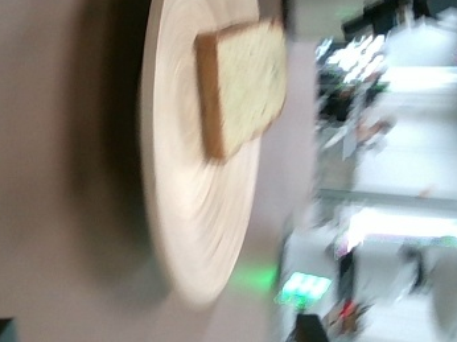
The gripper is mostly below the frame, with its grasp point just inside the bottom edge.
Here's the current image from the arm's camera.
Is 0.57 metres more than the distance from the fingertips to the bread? Yes
